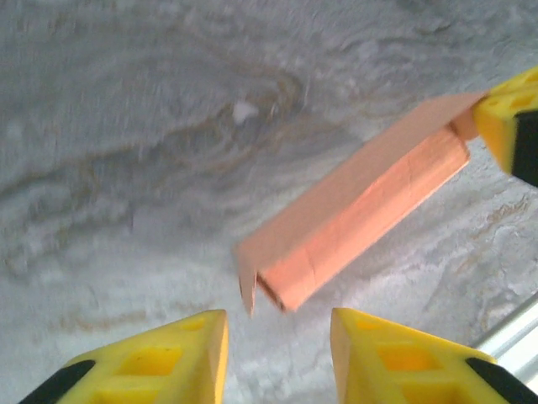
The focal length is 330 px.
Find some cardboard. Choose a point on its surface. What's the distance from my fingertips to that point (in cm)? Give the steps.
Where the fingertips would meet: at (277, 326), depth ≈ 9.3 cm
Cardboard: at (357, 183), depth ≈ 16.1 cm
Ahead = object depth − fingertip depth = 16.1 − 9.3 = 6.8 cm
Right of the fingertips ≈ 4.0 cm
Down from the fingertips ≈ -4.4 cm
Distance = √(ahead² + right² + down²) = √(6.8² + 4.0² + (-4.4)²) = 9.0 cm
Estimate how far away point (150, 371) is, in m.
0.072
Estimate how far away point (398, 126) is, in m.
0.188
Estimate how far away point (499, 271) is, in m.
0.317
